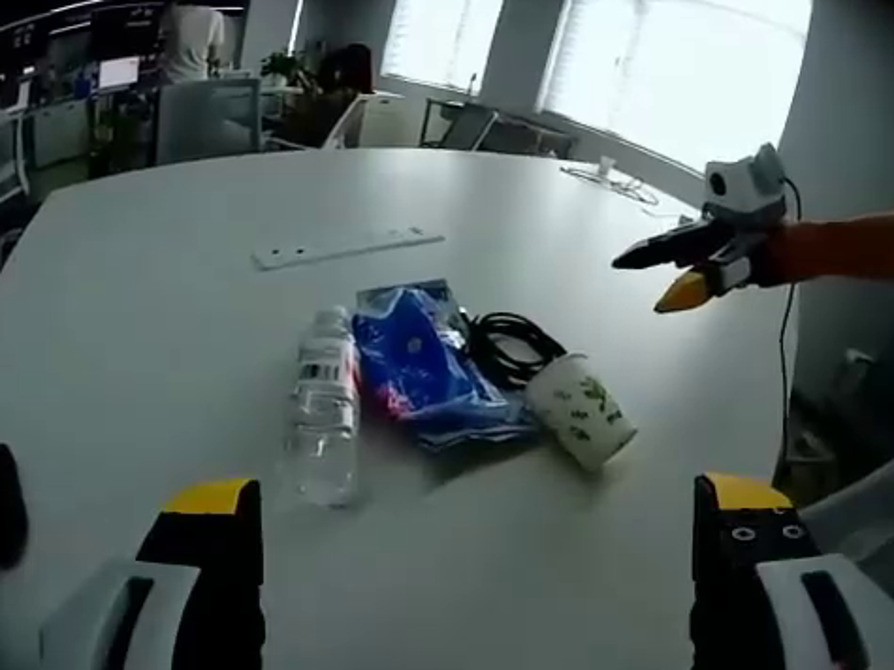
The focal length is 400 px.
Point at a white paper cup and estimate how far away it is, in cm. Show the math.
Pixel: (569, 398)
Endpoints: (554, 434), (606, 390)
Apparent span = √((606 - 554)² + (434 - 390)²) = 68 px
True span ≈ 5.4 cm
Depth = focal length · true span / apparent span = 400 · 5.4 / 68 = 31.8 cm
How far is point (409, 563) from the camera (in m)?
0.208
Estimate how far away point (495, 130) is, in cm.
265.8
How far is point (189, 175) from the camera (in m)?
0.657
